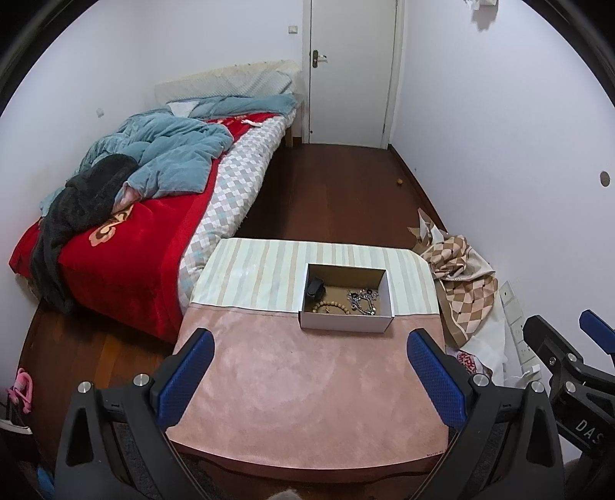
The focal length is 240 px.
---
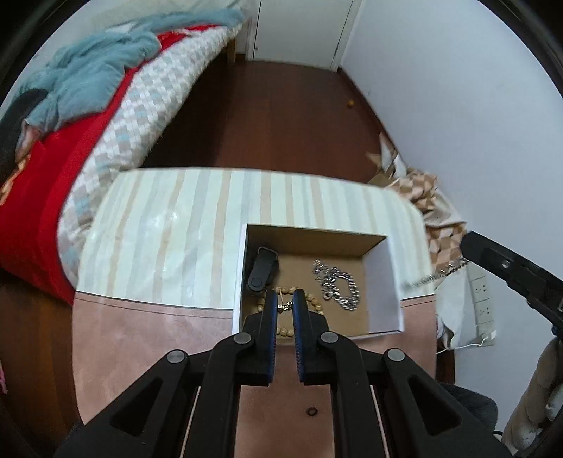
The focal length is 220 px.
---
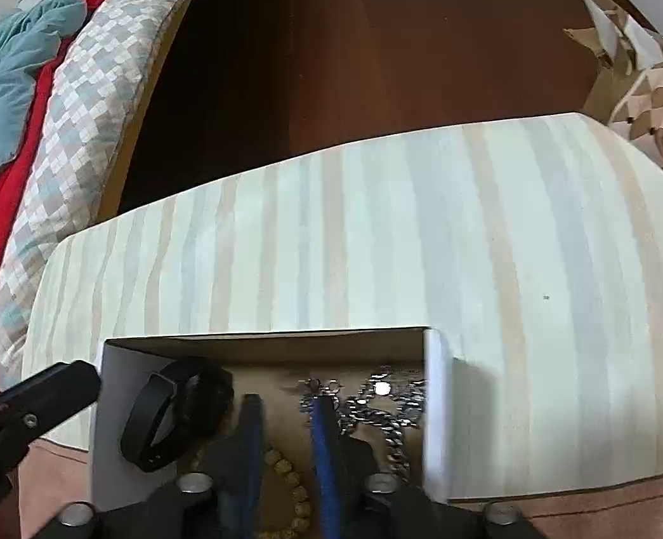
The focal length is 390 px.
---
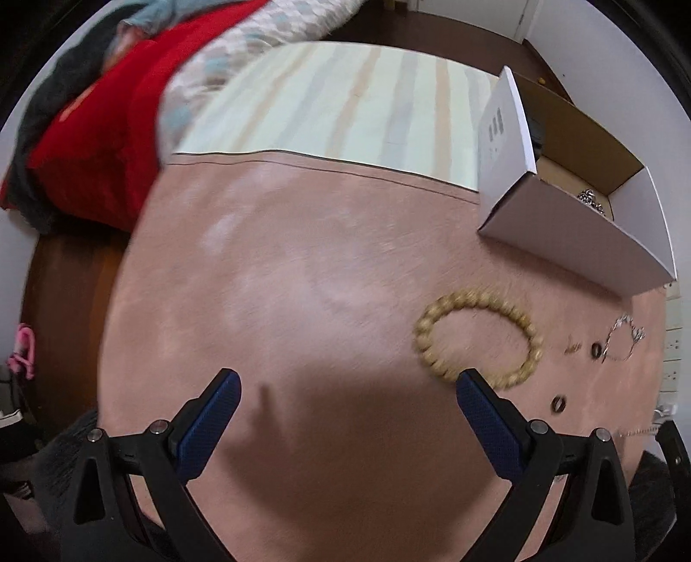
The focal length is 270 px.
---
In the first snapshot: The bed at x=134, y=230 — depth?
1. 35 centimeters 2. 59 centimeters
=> 2.
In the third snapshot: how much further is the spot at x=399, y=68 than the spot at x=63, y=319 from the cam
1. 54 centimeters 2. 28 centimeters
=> 1.
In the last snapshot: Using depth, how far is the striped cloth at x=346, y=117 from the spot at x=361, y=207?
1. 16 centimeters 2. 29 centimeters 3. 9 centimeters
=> 3.
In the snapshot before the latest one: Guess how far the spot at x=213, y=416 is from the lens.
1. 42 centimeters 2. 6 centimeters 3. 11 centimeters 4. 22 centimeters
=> 4.
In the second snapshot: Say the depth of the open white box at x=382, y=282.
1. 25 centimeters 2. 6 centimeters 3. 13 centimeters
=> 1.
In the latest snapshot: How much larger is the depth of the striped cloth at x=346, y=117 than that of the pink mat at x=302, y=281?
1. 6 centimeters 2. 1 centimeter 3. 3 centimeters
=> 3.
